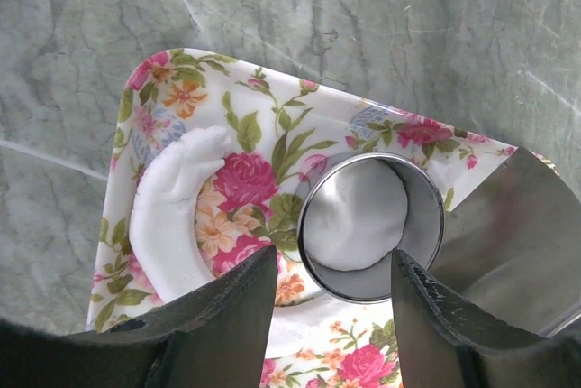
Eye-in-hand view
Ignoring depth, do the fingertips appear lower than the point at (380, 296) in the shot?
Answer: no
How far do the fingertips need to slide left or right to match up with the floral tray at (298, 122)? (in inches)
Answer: left 0.6 inches
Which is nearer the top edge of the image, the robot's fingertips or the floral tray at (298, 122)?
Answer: the floral tray at (298, 122)
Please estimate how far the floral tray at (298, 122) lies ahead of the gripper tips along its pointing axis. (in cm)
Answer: about 5.4 centimetres
